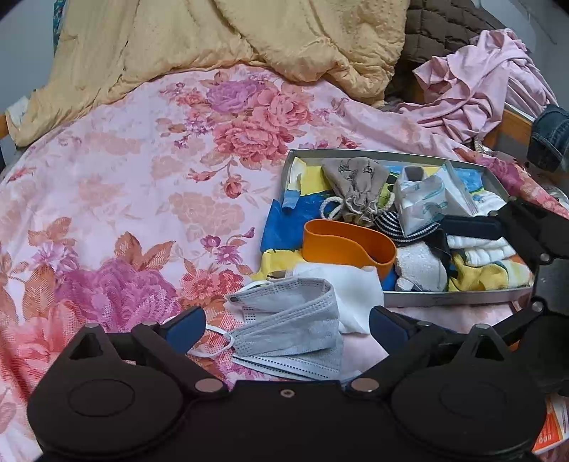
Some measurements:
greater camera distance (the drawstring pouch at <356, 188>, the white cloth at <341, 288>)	The drawstring pouch
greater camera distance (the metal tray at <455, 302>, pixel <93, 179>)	Pixel <93, 179>
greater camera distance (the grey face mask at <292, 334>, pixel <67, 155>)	Pixel <67, 155>
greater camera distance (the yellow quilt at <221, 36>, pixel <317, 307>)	The yellow quilt at <221, 36>
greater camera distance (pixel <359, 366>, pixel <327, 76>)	Pixel <327, 76>
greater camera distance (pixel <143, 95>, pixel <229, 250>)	Pixel <143, 95>
